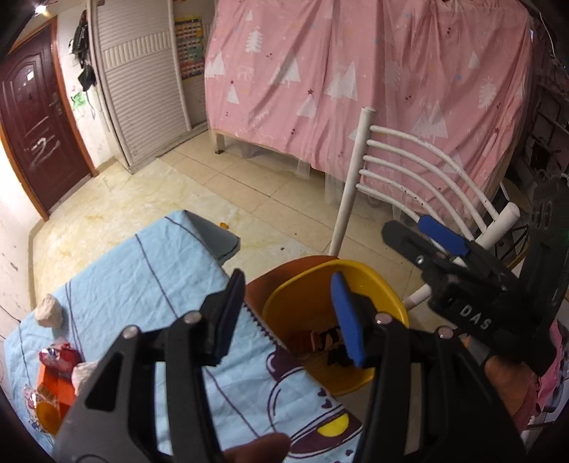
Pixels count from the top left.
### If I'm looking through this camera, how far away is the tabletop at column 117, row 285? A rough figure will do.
0.22 meters.

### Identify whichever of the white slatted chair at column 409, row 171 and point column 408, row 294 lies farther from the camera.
Point column 408, row 294.

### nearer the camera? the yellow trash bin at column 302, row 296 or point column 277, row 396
Point column 277, row 396.

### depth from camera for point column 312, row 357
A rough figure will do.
0.43 meters.

